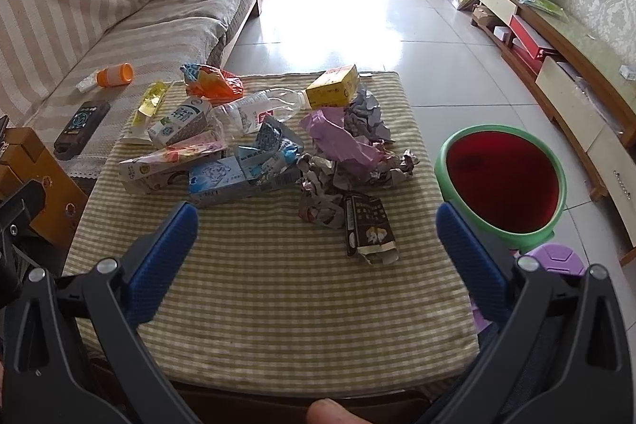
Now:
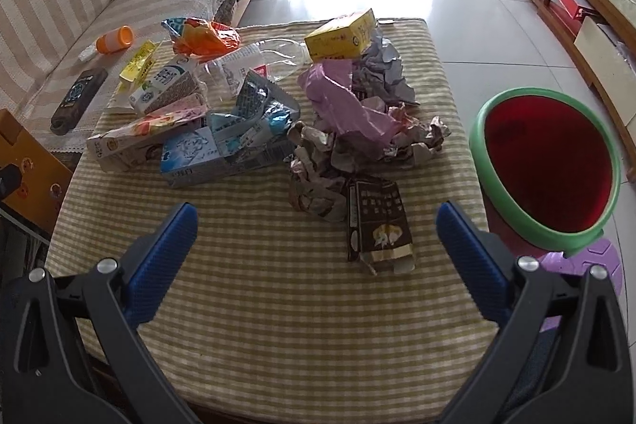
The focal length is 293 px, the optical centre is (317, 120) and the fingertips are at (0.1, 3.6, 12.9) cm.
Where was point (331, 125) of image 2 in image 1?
[332, 155]
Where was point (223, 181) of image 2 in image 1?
[241, 201]
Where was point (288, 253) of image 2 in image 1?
[300, 253]
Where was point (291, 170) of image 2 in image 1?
[303, 189]
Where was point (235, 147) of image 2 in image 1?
[258, 172]
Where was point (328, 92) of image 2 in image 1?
[329, 131]
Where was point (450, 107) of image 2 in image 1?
[419, 143]
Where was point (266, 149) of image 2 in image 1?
[278, 175]
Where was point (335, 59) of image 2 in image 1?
[330, 107]
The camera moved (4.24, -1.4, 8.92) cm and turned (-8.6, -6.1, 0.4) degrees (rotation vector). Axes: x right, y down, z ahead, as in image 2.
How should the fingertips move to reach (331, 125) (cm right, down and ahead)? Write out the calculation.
Match in image 1: (332, 155)
Lens distortion: small
With the camera's turn undone = (332, 155) rotated by (8.6, 6.1, -0.4) degrees = (364, 111)
Shift in x = 364 - 331 = 33 px
Pixels from centre = 364 - 317 = 47 px
Depth = (focal length * move right - pixels from centre * move ahead) / shift = (293 * 4.24 - 47 * 8.92) / 33 = (1242.32 - 419.24) / 33 = 823.08 / 33 = 24.9 cm
Right of the camera = (x - centre x) * depth / focal length = (331 - 317) * 24.9 / 293 = 1.2 cm
Down from the camera = (y - centre y) * depth / focal length = (125 - 120) * 24.9 / 293 = 0.4 cm
Offset = (right, down, depth) - fingertips = (1.2, 0.4, 24.9) - (0.1, 3.6, 12.9) = (1.1, -3.2, 12.0) cm
If I closed now, would that point be between the fingertips? no
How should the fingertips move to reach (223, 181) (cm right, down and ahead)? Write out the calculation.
Match in image 1: (241, 201)
Lens distortion: small
With the camera's turn undone = (241, 201) rotated by (8.6, 6.1, -0.4) degrees = (276, 154)
Shift in x = 276 - 223 = 53 px
Pixels from centre = 276 - 317 = -41 px
Depth = (focal length * move right - pixels from centre * move ahead) / shift = (293 * 4.24 - (-41) * 8.92) / 53 = (1242.32 - (-365.72)) / 53 = 1608.04 / 53 = 30.3 cm
Right of the camera: about -10.3 cm
Down from the camera: about 6.8 cm
Offset = (right, down, depth) - fingertips = (-10.3, 6.8, 30.3) - (0.1, 3.6, 12.9) = (-10.4, 3.2, 17.4) cm
If I closed now, would that point be between the fingertips? no
